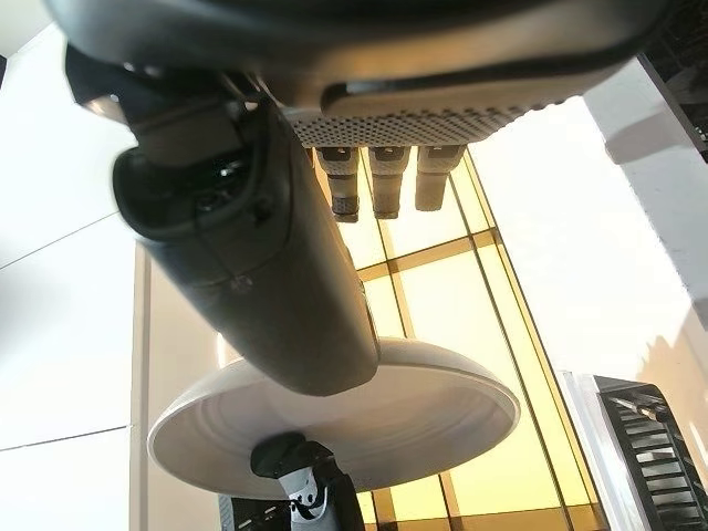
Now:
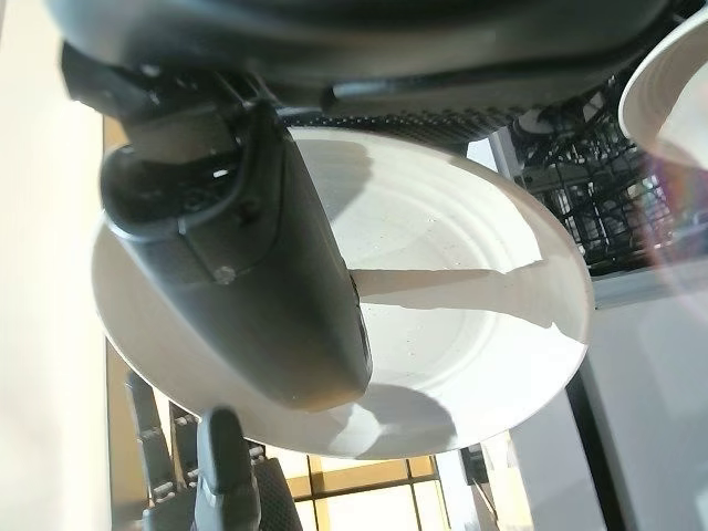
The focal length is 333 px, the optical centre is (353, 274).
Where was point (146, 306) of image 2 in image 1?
hidden
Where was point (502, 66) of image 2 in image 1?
on the gripper
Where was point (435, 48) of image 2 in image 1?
on the gripper
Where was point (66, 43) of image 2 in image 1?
on the gripper
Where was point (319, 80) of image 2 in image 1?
on the gripper
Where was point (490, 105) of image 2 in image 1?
on the gripper
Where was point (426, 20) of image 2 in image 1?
on the gripper
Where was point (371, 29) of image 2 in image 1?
on the gripper
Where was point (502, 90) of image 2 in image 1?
on the gripper
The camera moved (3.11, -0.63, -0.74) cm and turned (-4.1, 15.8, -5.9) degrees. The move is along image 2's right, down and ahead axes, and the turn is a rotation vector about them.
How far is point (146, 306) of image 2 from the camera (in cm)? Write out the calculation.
In image 1: hidden, so can't triangulate
Depth ≈ 14.2 cm
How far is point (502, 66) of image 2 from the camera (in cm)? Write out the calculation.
In image 1: it moves with the camera, so can't triangulate
Depth ≈ 4.6 cm
